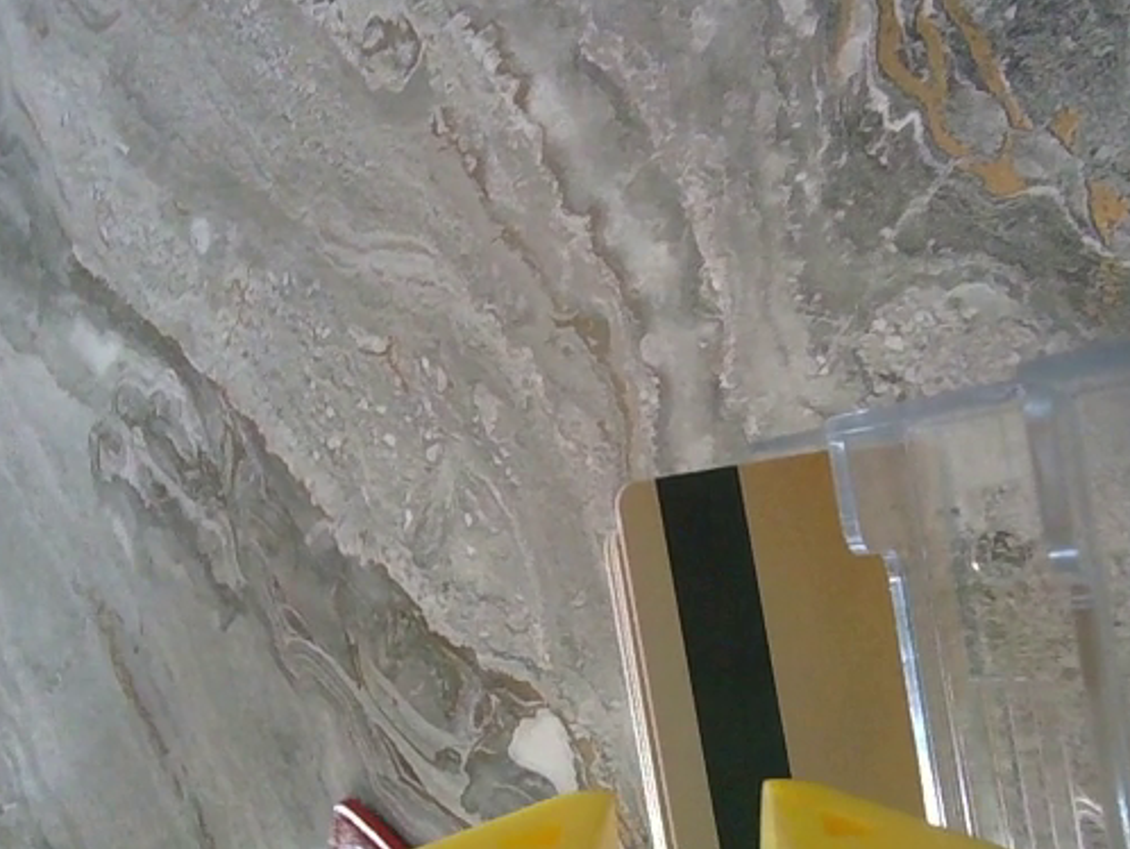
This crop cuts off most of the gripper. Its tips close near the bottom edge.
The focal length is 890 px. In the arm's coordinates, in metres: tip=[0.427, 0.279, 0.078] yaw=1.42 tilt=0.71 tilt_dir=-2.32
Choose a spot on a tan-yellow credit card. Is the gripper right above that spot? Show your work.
Tan-yellow credit card: at (756, 627)
Where the gripper would land: (893, 695)
Gap right in the image ≈ -0.006 m
Gap up in the image ≈ 0.015 m
Image right, in the arm's axes = (cos(yaw), sin(yaw)) = (cos(1.42), sin(1.42)) = (0.150, 0.989)
Image up, in the arm's axes = (-sin(yaw), cos(yaw)) = (-0.989, 0.150)
Move = gap right × image right + gap up × image up = -0.006 × (0.150, 0.989) + 0.015 × (-0.989, 0.150) = (-0.016, -0.004) m
Target = tip + move = (0.427, 0.279) + (-0.016, -0.004) = (0.411, 0.275) m
Distance to move = √((-0.016)² + (-0.004)²) = 0.016 m
Lined up (within 0.02 m)? 0.016 < 0.02, so yes
